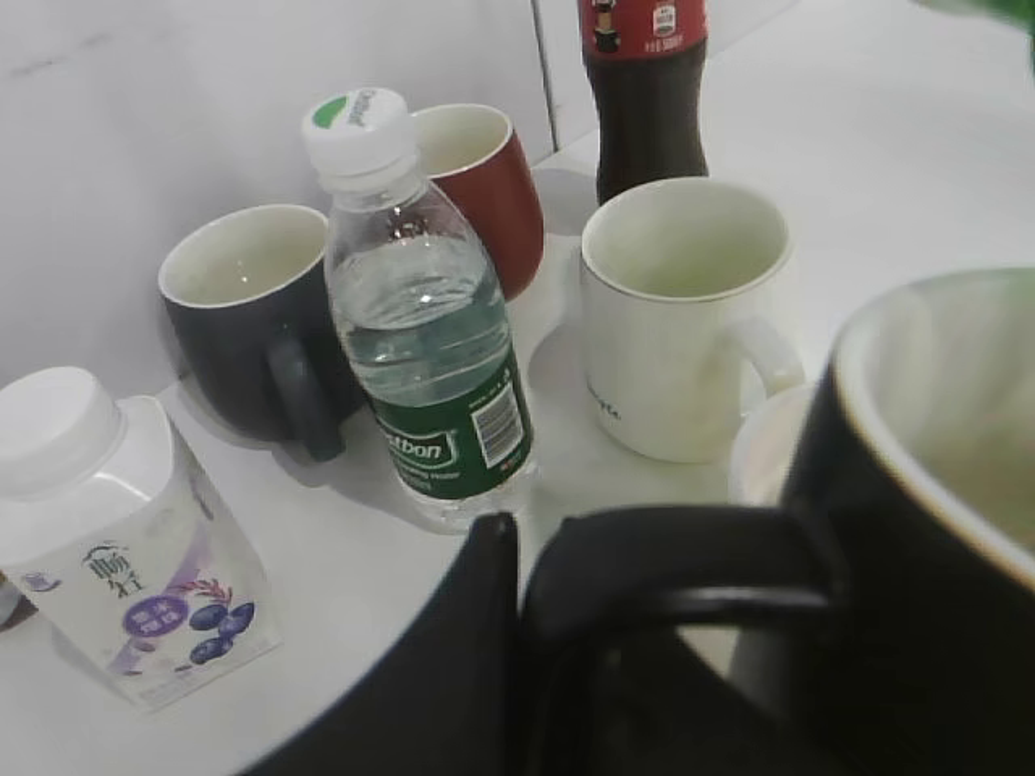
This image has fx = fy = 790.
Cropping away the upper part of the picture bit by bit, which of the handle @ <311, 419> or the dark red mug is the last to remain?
the handle
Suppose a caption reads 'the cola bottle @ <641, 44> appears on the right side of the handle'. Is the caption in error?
no
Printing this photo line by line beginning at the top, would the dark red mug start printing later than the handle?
no
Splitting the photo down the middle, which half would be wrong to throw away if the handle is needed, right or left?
left
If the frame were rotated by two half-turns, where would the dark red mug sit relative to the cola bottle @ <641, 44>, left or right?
left
